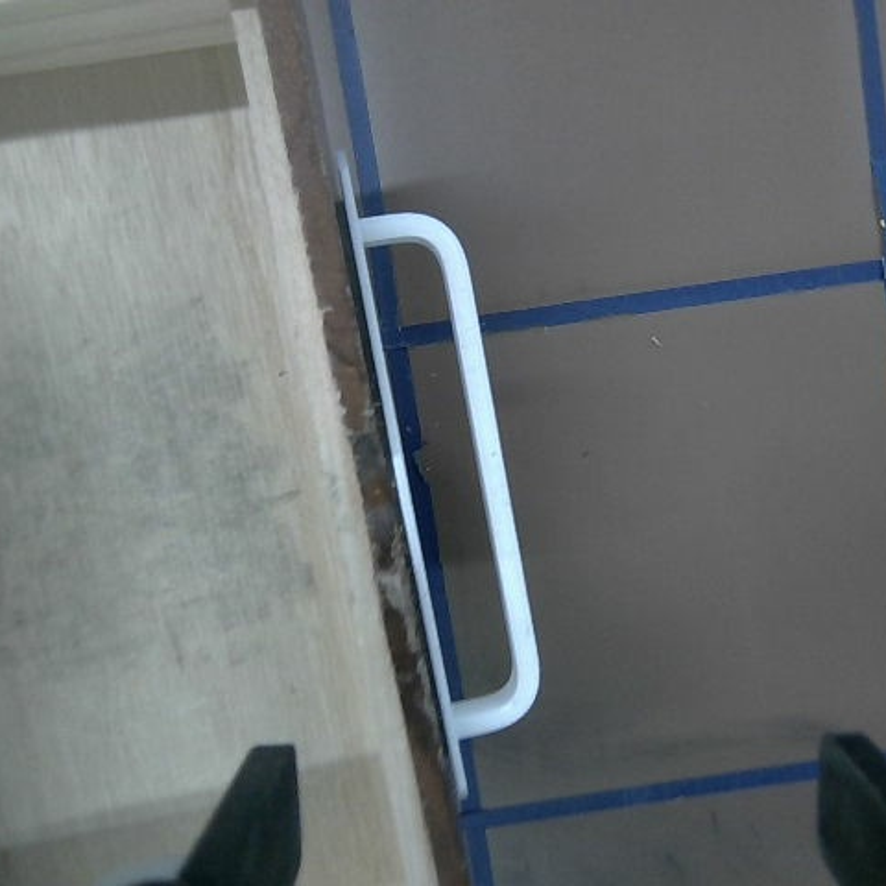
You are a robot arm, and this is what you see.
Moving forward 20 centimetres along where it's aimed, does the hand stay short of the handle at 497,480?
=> Nope.
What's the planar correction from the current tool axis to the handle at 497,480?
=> 1.0 centimetres to the left / 3.5 centimetres up.
